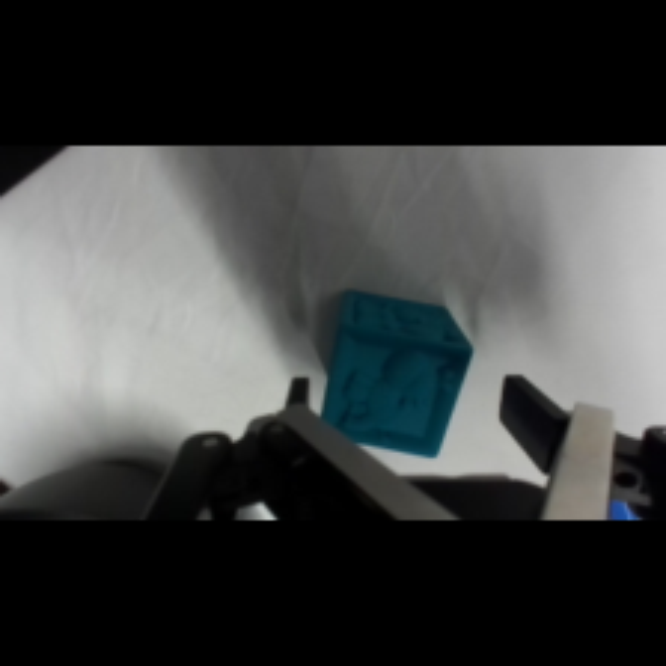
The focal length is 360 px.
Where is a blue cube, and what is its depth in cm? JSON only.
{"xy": [399, 370], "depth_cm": 14.5}
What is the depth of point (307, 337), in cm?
19.5
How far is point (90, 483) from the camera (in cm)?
19.0
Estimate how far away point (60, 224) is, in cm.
18.5
